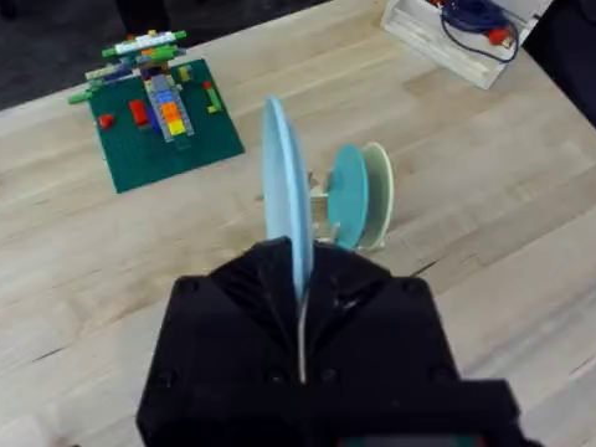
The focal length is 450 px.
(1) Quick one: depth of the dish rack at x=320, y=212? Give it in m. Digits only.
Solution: 0.544
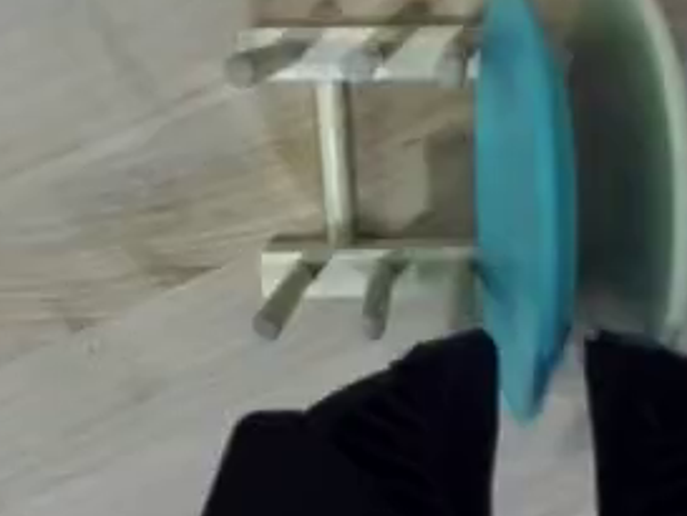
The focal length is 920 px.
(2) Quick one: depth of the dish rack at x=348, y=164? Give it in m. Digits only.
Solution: 0.295
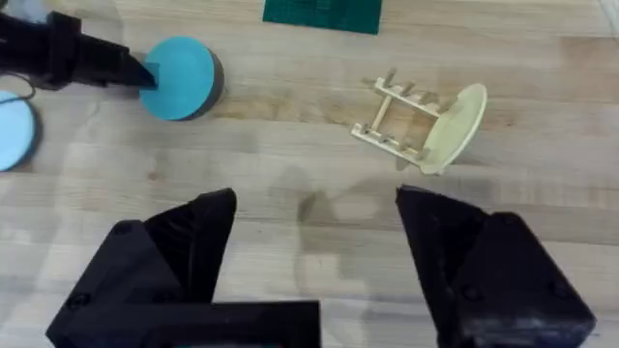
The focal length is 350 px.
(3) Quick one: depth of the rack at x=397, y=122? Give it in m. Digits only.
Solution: 0.468
